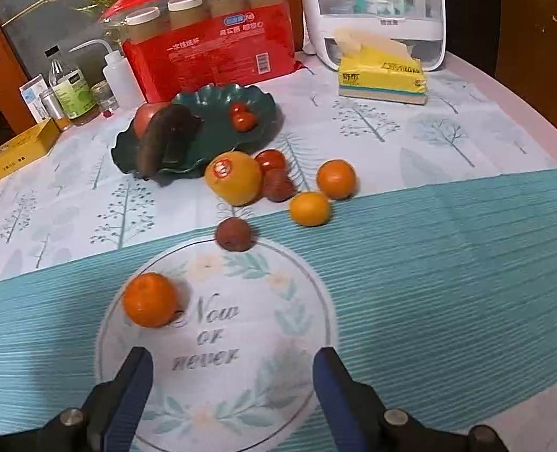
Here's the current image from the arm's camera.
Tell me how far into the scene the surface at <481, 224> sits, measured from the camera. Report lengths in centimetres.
28.0 cm
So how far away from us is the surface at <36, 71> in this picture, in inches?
22.4 in
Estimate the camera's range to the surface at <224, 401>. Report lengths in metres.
0.200 m
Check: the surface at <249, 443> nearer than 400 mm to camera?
yep
